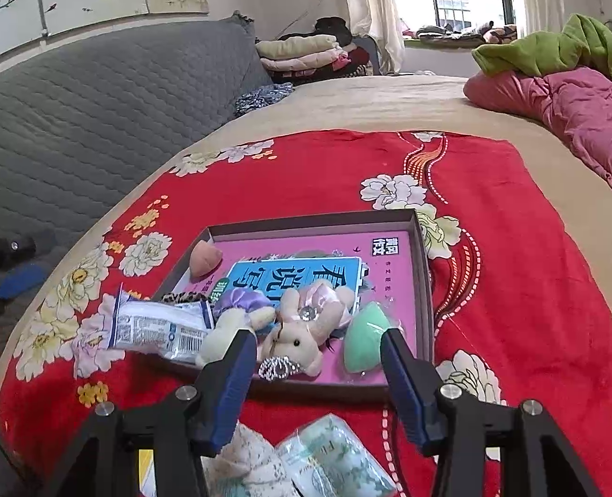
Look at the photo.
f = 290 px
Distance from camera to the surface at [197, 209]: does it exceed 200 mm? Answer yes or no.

Yes

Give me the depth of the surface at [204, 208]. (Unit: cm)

Around 51.1 cm

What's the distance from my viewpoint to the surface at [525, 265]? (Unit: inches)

Around 10.1 in

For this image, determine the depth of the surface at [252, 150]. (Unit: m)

Around 0.666 m

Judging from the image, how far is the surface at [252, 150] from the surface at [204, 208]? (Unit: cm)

Around 23.1 cm

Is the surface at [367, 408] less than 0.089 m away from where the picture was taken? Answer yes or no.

No

